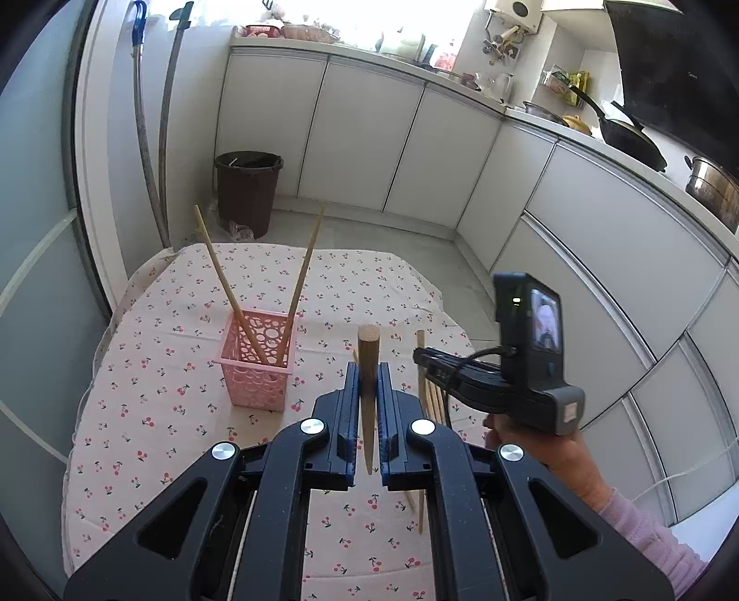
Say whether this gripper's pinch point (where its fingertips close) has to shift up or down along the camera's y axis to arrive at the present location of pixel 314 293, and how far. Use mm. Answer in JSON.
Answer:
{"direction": "up", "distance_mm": 49}

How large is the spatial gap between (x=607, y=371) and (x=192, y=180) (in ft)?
4.78

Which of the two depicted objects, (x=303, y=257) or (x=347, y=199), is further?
(x=347, y=199)

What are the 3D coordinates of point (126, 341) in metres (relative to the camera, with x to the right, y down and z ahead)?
(-0.359, 0.059, 0.303)

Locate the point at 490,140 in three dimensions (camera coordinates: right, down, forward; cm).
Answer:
(56.4, -75.1, 108.6)

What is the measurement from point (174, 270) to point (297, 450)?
0.52 m

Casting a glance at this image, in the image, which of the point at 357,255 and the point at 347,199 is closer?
the point at 357,255

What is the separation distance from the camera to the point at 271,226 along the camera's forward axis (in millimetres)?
1124

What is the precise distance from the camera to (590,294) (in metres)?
0.64

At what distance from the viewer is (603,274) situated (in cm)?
59.9

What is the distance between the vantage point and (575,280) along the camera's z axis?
0.70 metres

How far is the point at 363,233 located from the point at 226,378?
3.608ft

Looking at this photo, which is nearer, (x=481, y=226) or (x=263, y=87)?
(x=263, y=87)

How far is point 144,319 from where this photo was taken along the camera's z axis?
34.3cm

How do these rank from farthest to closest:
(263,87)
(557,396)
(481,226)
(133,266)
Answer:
(481,226) → (263,87) → (133,266) → (557,396)

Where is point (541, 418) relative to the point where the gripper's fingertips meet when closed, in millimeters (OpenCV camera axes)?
(111, 40, 18)

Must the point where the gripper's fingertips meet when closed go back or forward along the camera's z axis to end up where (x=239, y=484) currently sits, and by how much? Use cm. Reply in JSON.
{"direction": "back", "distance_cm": 7.4}

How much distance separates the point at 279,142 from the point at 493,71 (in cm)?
140.7

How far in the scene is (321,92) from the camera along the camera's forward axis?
0.88 m

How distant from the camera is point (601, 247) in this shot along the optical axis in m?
0.60

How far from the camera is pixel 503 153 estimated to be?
103.7 cm

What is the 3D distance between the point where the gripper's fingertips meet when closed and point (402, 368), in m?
0.31

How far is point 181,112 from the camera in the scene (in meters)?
0.57

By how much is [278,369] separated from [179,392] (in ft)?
0.55

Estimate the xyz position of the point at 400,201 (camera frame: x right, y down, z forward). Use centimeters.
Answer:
(14.6, -47.3, 128.1)

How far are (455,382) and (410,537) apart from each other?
21.1 cm

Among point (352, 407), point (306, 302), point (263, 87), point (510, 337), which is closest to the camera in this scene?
point (352, 407)
